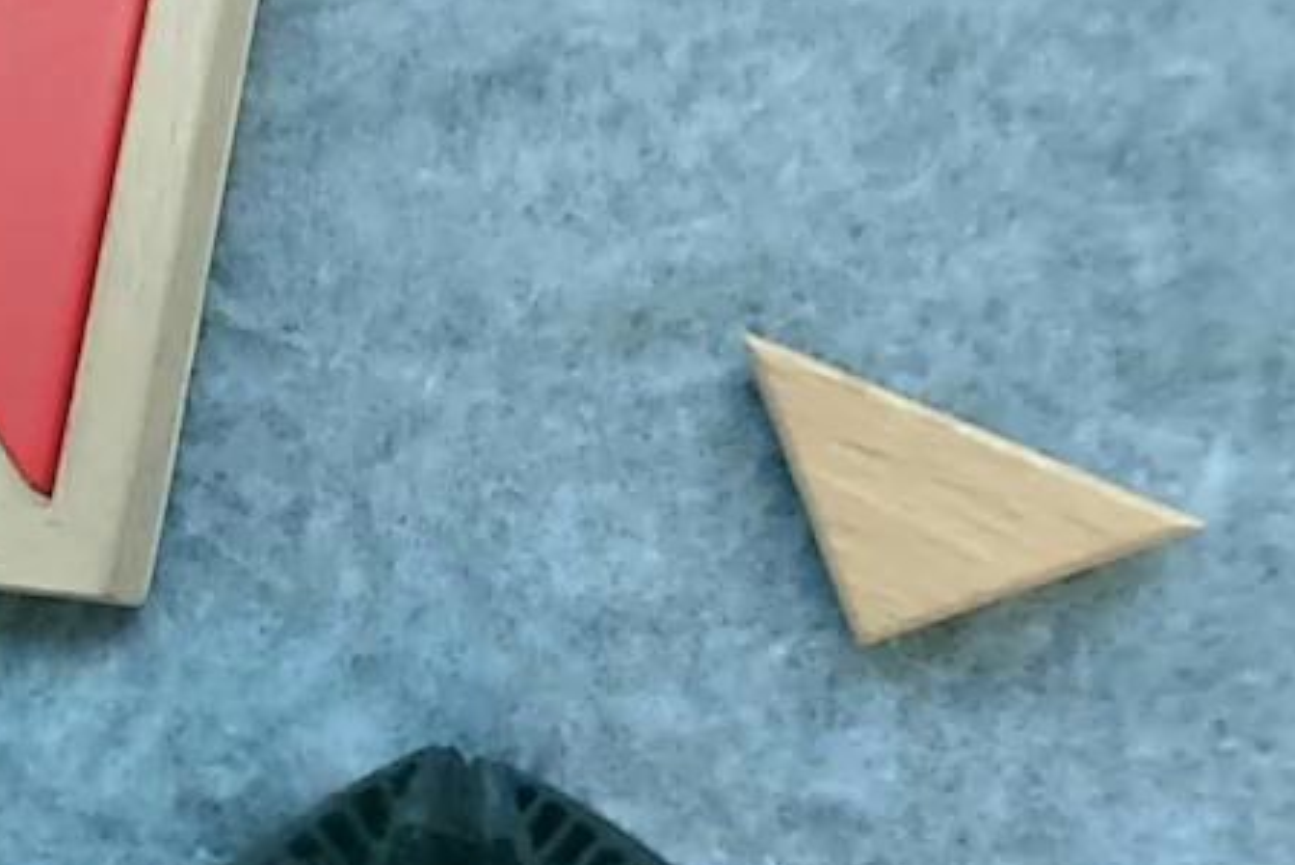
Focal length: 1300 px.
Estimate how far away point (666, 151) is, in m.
0.15
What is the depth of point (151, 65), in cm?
15.5
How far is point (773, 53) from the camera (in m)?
0.15
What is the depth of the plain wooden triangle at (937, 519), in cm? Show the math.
Physical size ≈ 2.2 cm
Endpoints: (889, 637), (976, 425)
Apparent size = sqrt((976 - 889)^2 + (637 - 425)^2) = 229 px
Depth = focal length * physical size / apparent size = 1300 * 2.2 / 229 = 12.5 cm
